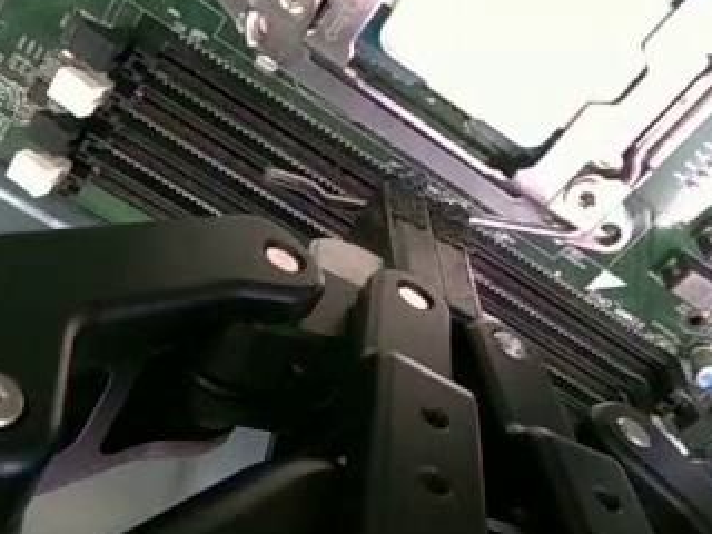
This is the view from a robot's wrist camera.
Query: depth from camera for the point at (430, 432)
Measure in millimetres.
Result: approx. 89 millimetres
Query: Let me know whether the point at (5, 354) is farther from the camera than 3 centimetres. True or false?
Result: true
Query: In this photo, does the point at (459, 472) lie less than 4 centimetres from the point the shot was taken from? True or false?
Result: false
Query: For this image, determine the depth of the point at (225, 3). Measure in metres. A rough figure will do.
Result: approx. 0.17 metres
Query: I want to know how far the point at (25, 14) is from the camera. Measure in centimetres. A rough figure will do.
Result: approx. 17 centimetres
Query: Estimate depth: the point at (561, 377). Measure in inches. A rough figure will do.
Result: approx. 8 inches
